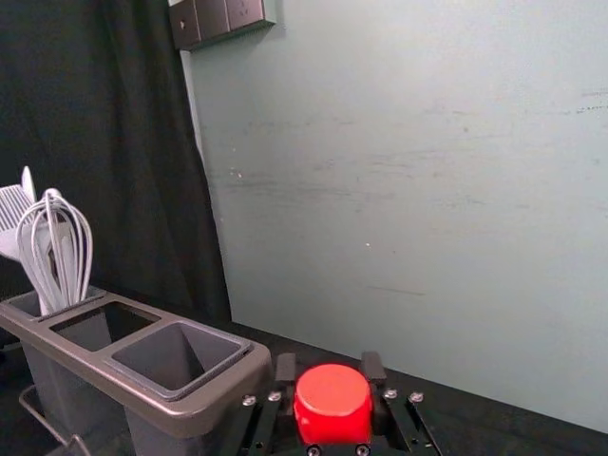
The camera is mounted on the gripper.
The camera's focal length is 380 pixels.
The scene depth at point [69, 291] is 27.7 centimeters.
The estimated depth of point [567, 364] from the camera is 58.8 centimeters.
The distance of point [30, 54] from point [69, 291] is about 66.0 centimeters.
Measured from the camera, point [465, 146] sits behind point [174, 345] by 36.0 centimeters.
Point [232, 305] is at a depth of 102.4 centimeters.
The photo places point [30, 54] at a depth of 70.0 centimeters.
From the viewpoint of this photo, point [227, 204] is 93.0 centimeters away.
